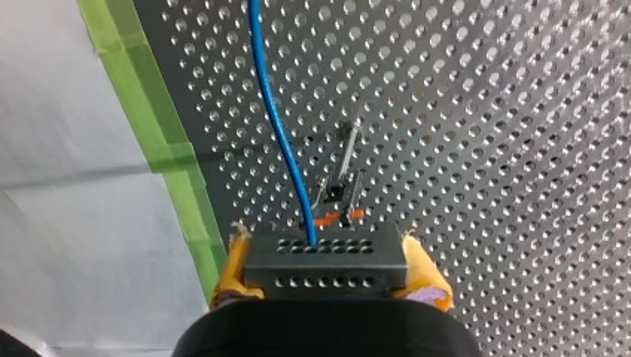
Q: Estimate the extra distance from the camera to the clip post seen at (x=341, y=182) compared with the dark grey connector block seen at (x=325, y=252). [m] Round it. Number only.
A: 0.16
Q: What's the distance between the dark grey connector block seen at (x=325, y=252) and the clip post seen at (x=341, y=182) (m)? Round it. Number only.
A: 0.17
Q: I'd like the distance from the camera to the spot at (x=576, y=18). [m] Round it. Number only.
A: 0.33
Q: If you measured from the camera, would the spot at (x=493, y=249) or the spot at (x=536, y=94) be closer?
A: spot at (x=536, y=94)
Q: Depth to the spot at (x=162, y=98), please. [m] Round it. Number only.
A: 0.41
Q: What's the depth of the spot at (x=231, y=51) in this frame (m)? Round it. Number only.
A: 0.38
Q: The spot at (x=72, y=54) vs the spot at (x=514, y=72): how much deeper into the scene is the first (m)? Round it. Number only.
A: 0.05
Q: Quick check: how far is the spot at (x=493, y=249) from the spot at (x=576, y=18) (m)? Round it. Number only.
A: 0.21
